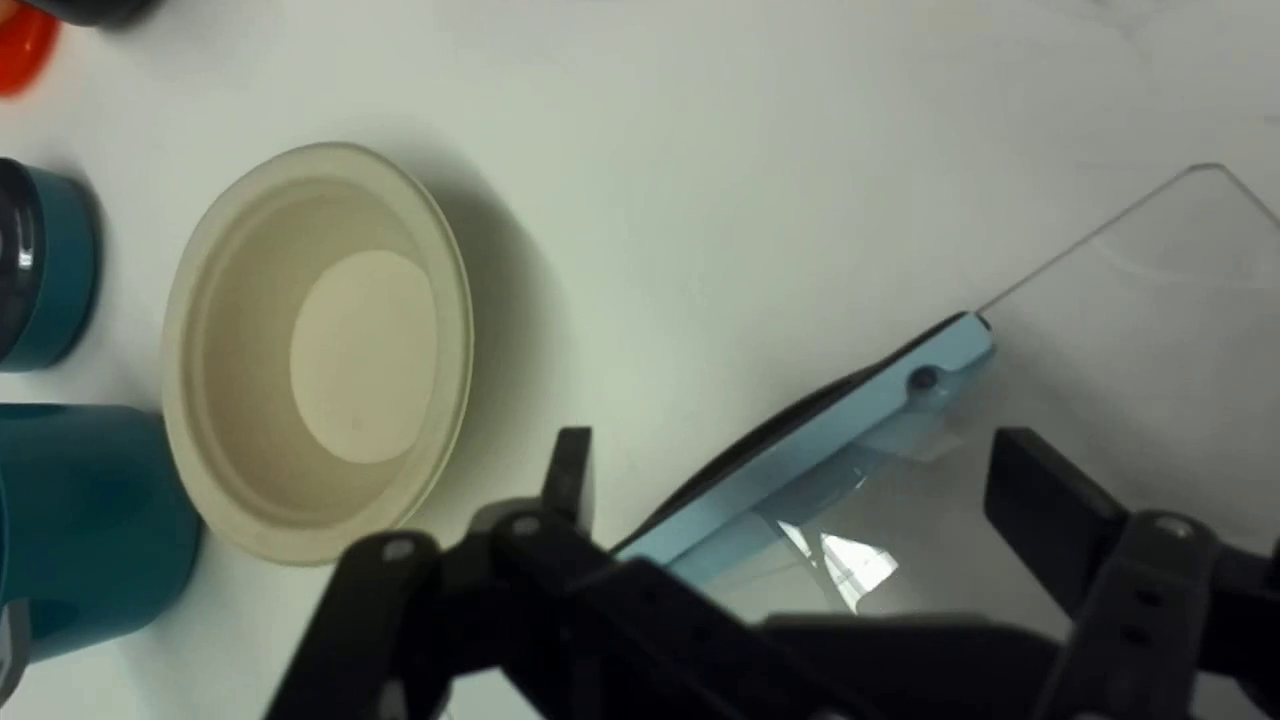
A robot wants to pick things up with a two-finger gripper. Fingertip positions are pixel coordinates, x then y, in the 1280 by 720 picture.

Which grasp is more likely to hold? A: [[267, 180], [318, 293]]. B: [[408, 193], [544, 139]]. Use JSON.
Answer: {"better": "A", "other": "finger_hits_object"}

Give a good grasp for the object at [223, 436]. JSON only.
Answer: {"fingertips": [[359, 258], [368, 138]]}

